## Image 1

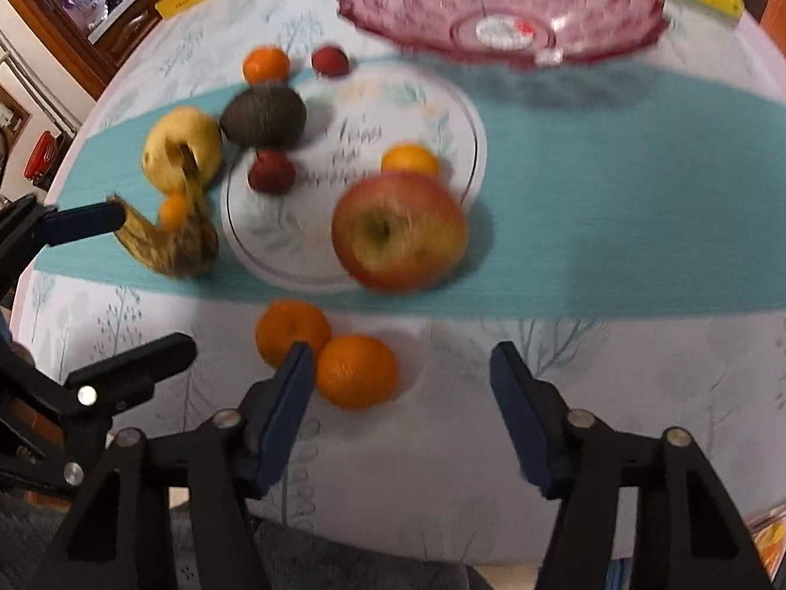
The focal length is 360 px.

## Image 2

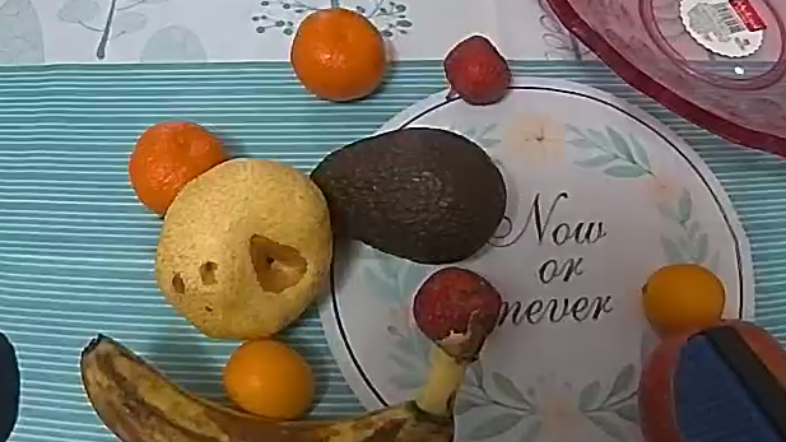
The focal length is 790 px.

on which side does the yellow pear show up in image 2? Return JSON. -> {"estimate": "left"}
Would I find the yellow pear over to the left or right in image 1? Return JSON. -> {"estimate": "left"}
